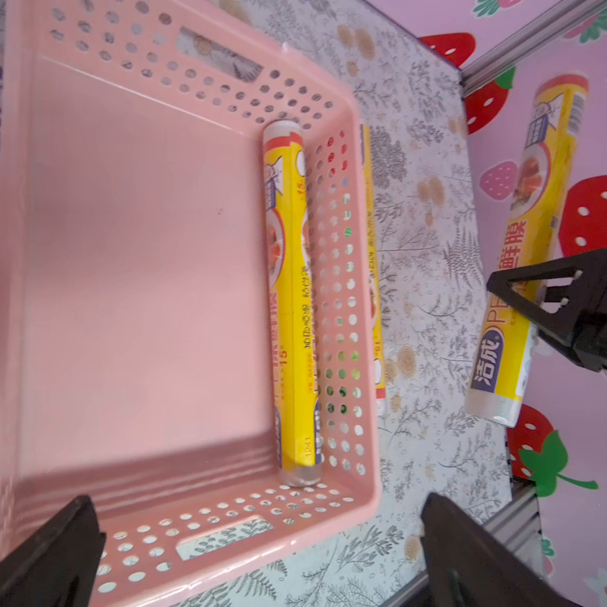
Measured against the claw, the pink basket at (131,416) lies left.
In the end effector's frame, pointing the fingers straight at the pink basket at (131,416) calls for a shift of 0.100 meters to the left and 0.088 meters down.
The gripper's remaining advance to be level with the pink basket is 0.128 meters.
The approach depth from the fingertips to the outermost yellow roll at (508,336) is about 0.189 meters.
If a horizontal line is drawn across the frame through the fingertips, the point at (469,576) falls below it.
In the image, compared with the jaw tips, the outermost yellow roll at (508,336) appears higher.
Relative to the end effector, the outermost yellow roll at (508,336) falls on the right.
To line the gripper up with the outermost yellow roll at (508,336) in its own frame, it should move 0.208 meters to the right and 0.061 meters down.
